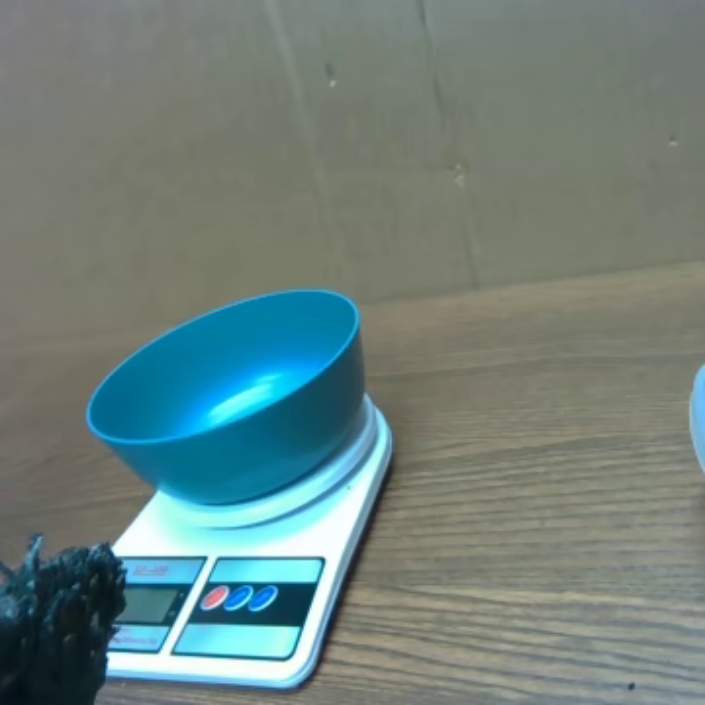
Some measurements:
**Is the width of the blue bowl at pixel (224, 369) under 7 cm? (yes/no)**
No.

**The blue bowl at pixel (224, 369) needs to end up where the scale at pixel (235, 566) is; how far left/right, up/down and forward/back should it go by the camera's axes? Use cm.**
4.5 cm to the right, then 10.3 cm down, then 11.8 cm back.

